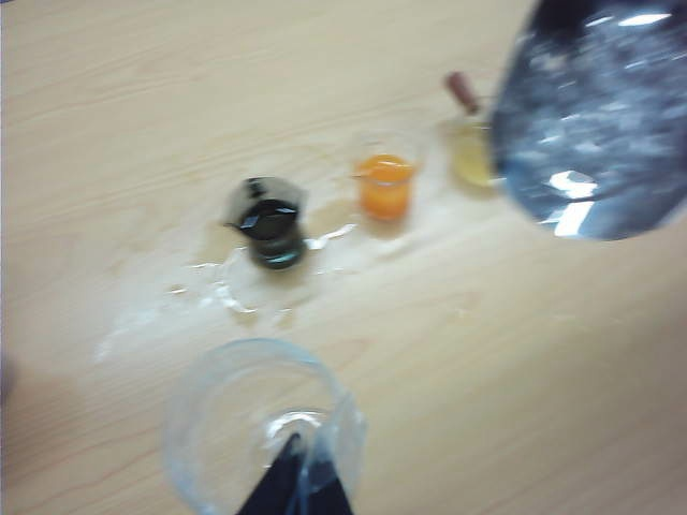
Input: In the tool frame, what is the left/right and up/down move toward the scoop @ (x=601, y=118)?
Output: Aligning the claw with the scoop @ (x=601, y=118) in the tool frame takes 12.4 centimetres right and 2.6 centimetres up.
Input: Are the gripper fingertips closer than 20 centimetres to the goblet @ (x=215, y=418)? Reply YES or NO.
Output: NO
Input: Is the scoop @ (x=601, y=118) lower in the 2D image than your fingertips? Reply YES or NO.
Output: NO.
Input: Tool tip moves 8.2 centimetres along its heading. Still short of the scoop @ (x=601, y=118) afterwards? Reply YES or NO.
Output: YES
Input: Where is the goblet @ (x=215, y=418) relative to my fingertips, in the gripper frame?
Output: It's 9.6 centimetres left, 20.3 centimetres down and 19.7 centimetres forward in the gripper's frame.
